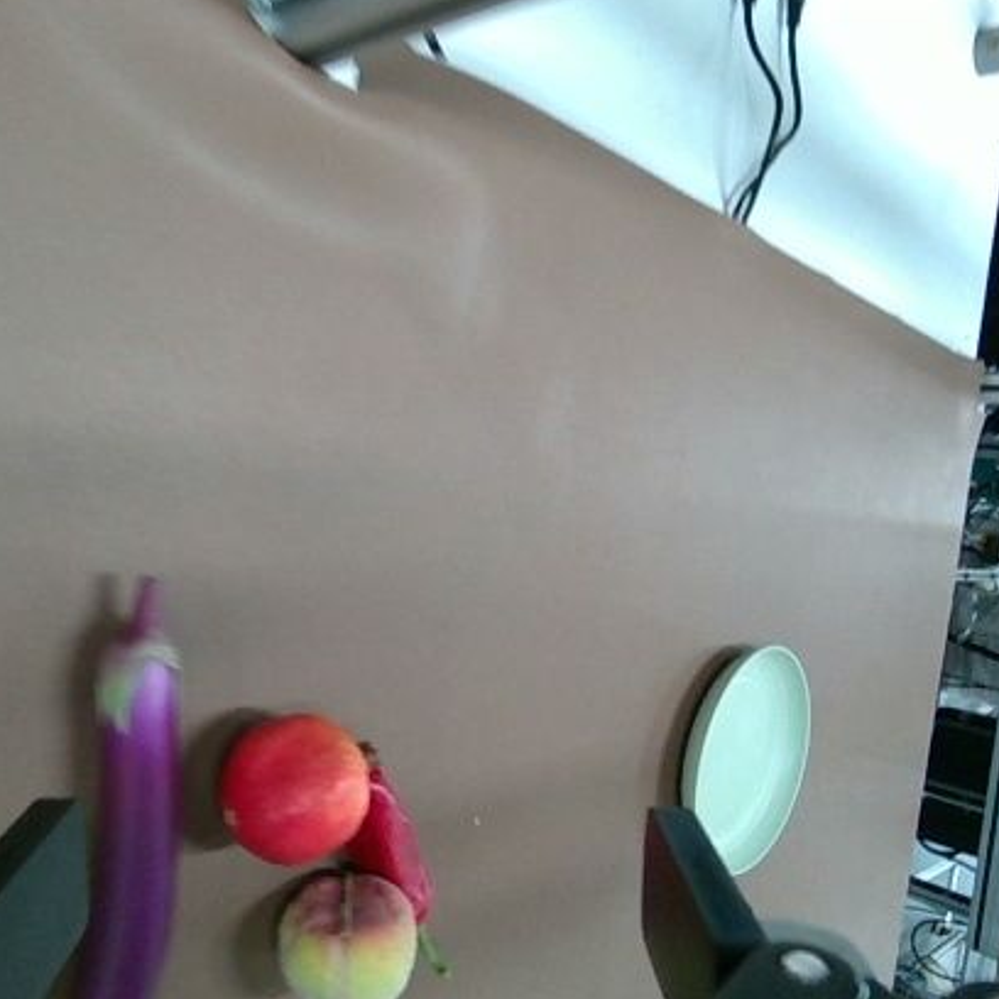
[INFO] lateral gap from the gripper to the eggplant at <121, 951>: Left 5.4 inches
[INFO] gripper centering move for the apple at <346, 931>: Left 1.4 inches and down 8.3 inches
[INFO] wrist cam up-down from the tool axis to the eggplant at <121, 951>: Down 7.0 inches
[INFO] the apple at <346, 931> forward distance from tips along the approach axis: 13.7 inches
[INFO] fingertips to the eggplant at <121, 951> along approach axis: 10.7 inches
